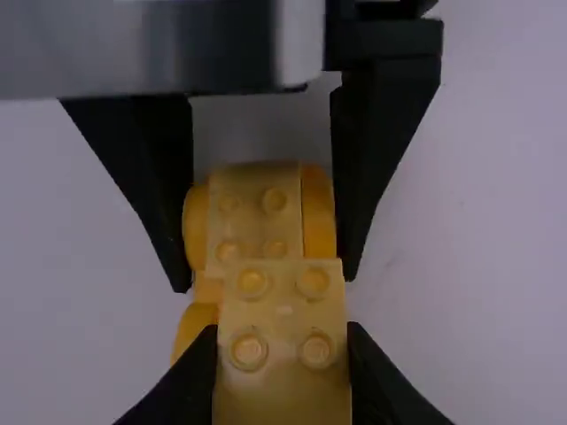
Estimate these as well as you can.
Relative to the camera, the point at (239, 169) sits at a depth of 118 mm.
Relative to the camera, the point at (220, 204) sits at a depth of 114 mm.
Relative to the camera, the point at (240, 380) sits at a depth of 81 mm.
